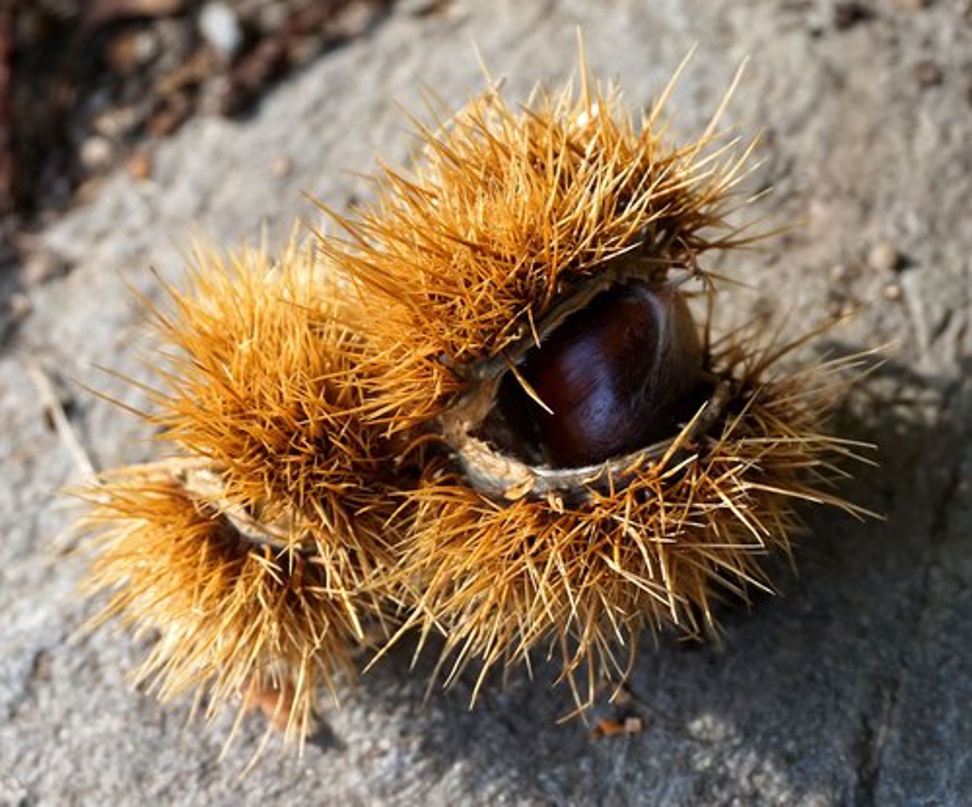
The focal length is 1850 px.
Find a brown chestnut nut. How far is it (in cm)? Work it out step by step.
Location: (611, 378)
Edge pixels: (527, 438), (691, 317)
Apparent size = sqrt((691 - 527)**2 + (438 - 317)**2) = 204 px
True size ~ 2.4 cm
Depth = focal length * true size / apparent size = 1850 * 2.4 / 204 = 21.8 cm
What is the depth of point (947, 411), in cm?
25.2
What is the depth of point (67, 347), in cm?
28.5
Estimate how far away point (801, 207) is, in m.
0.27
